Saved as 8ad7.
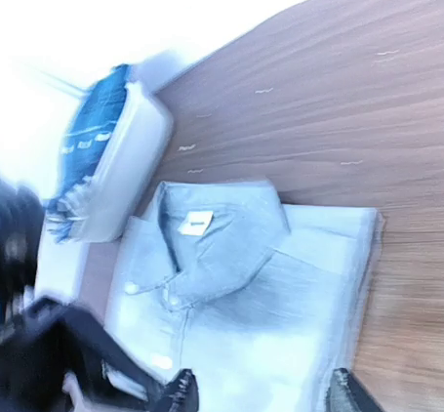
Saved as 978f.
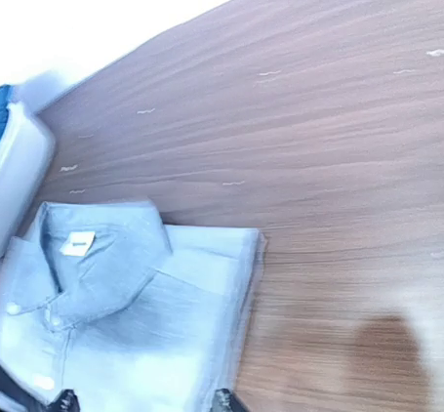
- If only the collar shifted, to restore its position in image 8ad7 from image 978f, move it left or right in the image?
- Right.
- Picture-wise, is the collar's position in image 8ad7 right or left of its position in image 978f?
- Right.
